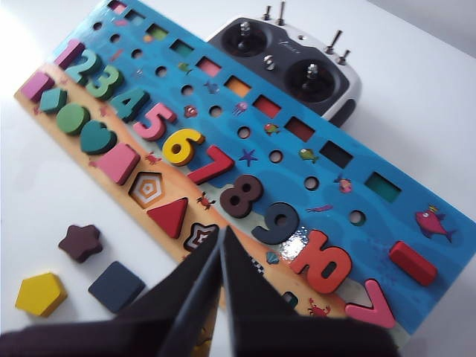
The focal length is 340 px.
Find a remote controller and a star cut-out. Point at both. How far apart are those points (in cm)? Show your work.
Remote controller: at (305, 67), depth: about 34.2 cm
Star cut-out: at (79, 243), depth: about 29.5 cm
Difference in the image plane: about 26.5 cm
Depth difference = 34.2 - 29.5 = 4.7 cm
Straight-line distance = sqrt(difference in the image plane^2 + depth difference^2) = sqrt(26.5^2 + 4.7^2) = 26.9 cm
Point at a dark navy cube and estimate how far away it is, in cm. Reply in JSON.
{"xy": [116, 288], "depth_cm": 27.6}
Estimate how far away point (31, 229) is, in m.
0.315
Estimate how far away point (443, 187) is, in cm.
34.4
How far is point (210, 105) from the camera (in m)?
0.325
